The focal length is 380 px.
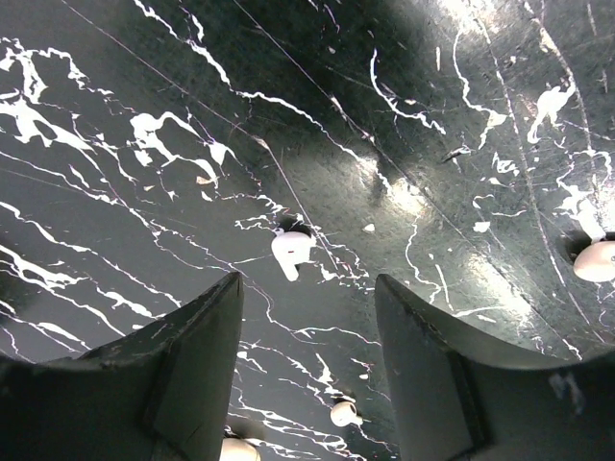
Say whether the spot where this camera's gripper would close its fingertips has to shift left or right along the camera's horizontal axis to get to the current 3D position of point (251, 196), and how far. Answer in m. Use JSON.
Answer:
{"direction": "left", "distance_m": 0.025}

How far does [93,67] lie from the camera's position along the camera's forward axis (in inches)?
5.45

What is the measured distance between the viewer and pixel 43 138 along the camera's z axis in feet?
0.525

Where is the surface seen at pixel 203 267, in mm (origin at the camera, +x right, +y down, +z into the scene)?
(-58, 18, 200)

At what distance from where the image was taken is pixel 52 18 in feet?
0.424

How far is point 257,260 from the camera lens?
19.3 centimetres

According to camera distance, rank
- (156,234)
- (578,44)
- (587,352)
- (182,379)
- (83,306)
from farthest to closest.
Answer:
(83,306), (587,352), (156,234), (578,44), (182,379)

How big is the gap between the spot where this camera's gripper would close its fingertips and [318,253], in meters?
0.038

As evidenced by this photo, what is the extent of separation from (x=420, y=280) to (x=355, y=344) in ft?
0.213

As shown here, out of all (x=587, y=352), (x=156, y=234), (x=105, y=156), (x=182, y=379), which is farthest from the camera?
(x=587, y=352)

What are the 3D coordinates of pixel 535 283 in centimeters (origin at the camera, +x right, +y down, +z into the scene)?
(11.0, 2.4, 18.3)

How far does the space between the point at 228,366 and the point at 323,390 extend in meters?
0.165

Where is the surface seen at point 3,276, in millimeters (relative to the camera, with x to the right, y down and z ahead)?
(-185, 25, 224)

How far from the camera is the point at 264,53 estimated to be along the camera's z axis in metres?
0.129

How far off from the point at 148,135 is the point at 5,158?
0.074 meters

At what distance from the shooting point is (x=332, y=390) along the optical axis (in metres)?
0.267

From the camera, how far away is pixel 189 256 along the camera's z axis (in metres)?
0.196

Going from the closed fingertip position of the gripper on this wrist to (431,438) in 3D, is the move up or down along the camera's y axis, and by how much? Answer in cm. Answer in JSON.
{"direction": "down", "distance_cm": 2.4}

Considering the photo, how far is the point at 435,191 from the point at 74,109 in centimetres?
15.1

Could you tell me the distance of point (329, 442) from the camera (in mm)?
323

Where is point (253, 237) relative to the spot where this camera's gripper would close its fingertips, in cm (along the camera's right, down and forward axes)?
(-2.6, -1.8, 3.4)

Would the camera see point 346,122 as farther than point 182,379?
Yes

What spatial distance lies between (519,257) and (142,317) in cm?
21.6

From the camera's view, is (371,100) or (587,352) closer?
(371,100)

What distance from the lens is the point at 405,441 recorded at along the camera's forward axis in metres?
0.104

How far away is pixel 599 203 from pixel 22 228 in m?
0.273
